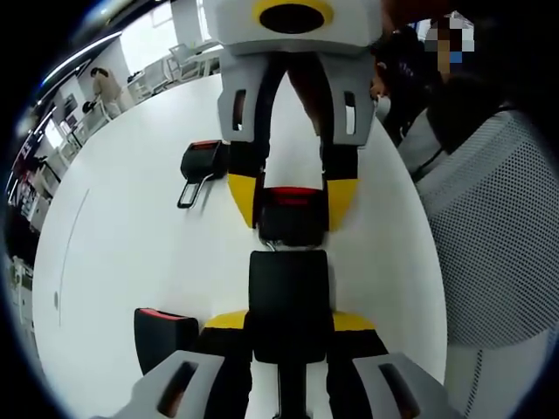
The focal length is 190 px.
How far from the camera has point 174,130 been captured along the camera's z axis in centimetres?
24.6

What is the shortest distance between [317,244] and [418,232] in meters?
0.11

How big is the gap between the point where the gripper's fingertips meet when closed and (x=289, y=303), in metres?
0.01

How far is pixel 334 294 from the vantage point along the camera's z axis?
5.25 inches

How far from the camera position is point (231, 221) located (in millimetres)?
163

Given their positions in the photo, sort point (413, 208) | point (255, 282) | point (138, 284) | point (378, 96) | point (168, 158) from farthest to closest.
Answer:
point (378, 96) → point (168, 158) → point (413, 208) → point (138, 284) → point (255, 282)

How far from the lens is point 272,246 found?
148mm

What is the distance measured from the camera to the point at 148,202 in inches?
7.00

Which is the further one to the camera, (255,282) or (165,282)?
(165,282)

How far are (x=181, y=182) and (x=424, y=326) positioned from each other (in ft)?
0.96

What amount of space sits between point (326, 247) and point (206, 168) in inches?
5.56

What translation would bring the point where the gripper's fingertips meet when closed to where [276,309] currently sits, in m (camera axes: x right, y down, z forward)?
(-0.011, -0.007, -0.012)

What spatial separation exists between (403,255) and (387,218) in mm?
39

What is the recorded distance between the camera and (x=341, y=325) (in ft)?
0.28

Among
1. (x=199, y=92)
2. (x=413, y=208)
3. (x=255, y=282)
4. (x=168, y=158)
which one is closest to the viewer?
(x=255, y=282)

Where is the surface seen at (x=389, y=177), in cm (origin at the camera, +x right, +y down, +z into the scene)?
(11.7, -5.3, 18.6)

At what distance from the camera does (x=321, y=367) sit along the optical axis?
0.11 meters

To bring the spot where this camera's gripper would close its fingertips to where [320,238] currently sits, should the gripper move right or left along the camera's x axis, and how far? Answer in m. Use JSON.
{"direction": "right", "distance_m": 0.021}

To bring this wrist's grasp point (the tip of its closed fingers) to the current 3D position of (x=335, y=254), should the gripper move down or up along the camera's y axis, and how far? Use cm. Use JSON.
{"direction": "up", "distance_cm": 3.3}

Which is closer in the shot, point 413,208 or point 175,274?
point 175,274

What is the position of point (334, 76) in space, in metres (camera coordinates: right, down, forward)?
(0.028, -0.089, 0.083)

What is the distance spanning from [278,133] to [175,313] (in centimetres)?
23.1

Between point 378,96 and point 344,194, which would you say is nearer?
point 344,194

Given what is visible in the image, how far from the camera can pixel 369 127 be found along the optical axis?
0.10 metres

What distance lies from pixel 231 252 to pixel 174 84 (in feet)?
10.30

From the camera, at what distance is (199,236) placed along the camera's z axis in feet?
0.52

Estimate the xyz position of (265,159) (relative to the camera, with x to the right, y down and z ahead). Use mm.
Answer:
(-17, -48, 132)
